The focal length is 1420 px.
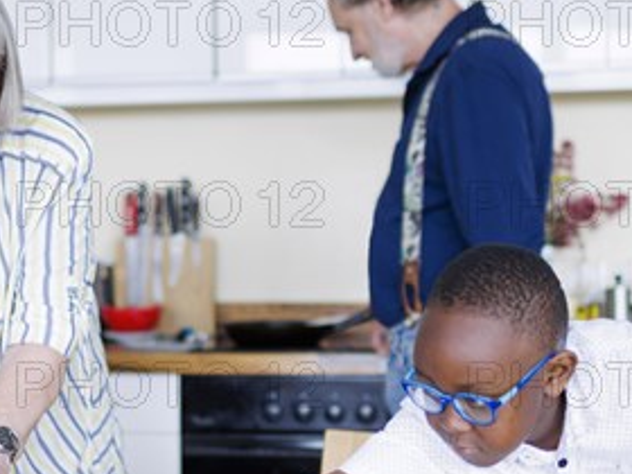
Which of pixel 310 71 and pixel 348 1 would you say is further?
pixel 310 71

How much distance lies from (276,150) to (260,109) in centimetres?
11

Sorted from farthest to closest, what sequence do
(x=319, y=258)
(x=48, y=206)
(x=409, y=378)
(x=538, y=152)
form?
(x=319, y=258) → (x=538, y=152) → (x=48, y=206) → (x=409, y=378)

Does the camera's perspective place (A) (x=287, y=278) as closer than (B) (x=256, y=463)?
No

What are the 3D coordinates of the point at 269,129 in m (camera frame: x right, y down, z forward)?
(-0.12, -0.27, 3.54)

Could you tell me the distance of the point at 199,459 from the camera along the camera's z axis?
2.95 m

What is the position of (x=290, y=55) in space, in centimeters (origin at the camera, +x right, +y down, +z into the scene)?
(-6, -42, 326)

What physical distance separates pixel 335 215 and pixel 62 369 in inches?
74.0

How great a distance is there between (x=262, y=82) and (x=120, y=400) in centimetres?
81

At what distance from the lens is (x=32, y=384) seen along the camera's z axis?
5.33 feet

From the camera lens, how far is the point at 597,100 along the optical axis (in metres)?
3.42

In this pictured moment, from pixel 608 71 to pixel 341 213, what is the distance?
29.3 inches

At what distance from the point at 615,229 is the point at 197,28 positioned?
109 cm

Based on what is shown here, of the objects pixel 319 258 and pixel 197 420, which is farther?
pixel 319 258

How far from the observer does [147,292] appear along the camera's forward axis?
3.48 metres

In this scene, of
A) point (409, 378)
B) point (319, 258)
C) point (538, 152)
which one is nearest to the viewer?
point (409, 378)

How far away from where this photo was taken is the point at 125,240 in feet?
11.4

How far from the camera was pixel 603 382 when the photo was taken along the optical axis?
156 centimetres

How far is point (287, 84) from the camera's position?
3266 millimetres

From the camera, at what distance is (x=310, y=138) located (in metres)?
3.53

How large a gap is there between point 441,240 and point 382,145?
1.22 m

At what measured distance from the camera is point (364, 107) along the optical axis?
350cm

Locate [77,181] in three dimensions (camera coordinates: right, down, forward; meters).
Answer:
(-0.30, -0.07, 1.81)
